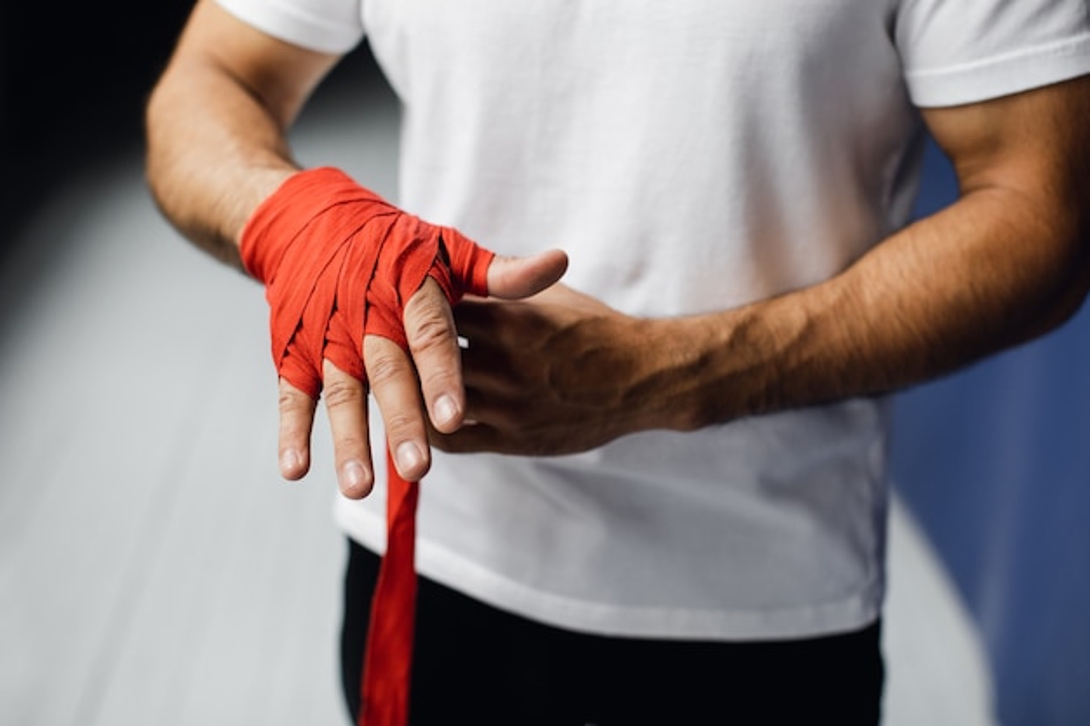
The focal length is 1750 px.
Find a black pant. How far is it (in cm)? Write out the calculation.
Pixel: (608, 669)
Edges: (342, 643), (880, 695)
Size in pixels = sqrt((880 - 342)^2 + (695 - 643)^2) = 541 px
Actual size: about 36.5 cm
Depth = focal length * actual size / size in pixels = 1750 * 36.5 / 541 = 118.1 cm
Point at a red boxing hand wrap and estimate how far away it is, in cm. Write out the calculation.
Pixel: (347, 270)
Edges: (258, 279), (491, 253)
Size in pixels = sqrt((491 - 258)^2 + (279 - 253)^2) = 234 px
Actual size: about 12.8 cm
Depth = focal length * actual size / size in pixels = 1750 * 12.8 / 234 = 95.7 cm
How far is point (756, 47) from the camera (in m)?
1.01
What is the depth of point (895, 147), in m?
1.08
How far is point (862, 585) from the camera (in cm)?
116.0
